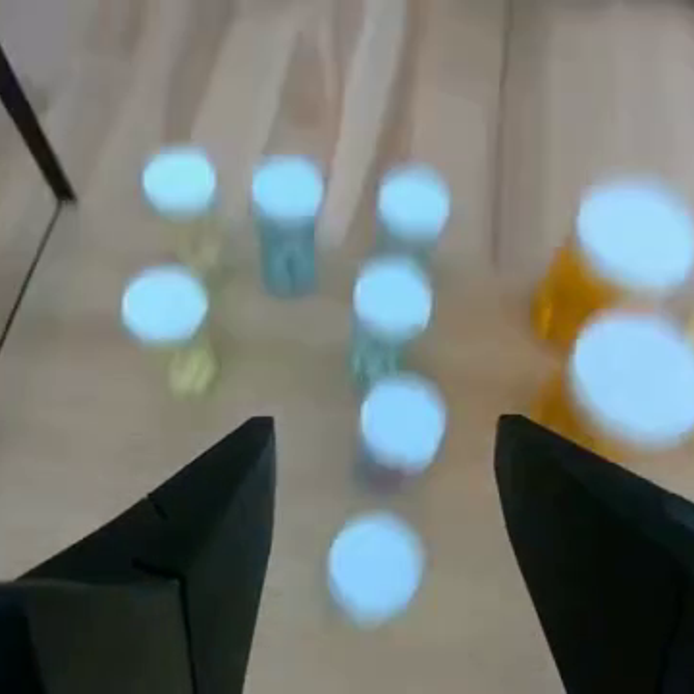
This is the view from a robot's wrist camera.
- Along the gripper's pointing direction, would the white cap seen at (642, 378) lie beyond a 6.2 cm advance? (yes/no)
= yes
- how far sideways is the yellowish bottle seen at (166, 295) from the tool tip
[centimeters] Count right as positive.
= -6.8
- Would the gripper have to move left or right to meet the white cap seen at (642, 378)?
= right
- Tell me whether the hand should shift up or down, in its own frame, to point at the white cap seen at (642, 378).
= down
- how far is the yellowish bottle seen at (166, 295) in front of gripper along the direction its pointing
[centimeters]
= 10.4
